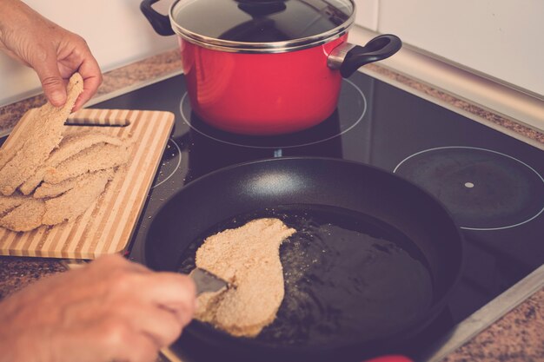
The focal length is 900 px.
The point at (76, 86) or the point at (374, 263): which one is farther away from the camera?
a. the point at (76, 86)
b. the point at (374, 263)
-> a.
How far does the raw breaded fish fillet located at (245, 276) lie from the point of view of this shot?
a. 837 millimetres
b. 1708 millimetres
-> a.
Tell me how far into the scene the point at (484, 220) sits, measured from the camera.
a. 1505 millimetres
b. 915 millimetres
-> b.
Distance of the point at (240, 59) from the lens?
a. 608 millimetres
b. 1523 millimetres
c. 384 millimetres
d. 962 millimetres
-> d.
